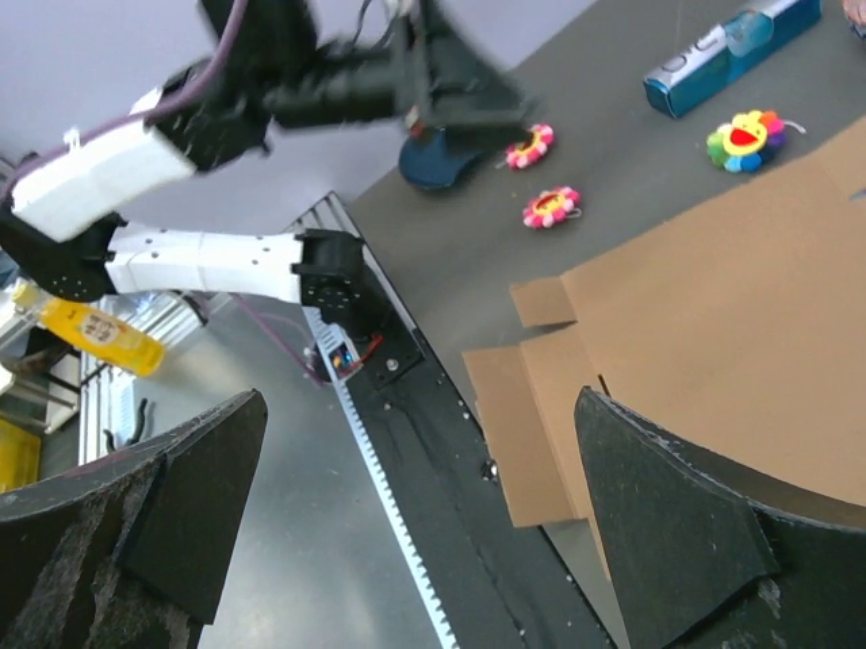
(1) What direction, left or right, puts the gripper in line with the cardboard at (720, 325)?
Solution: That's right.
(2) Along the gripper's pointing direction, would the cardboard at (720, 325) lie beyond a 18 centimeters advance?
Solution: Yes
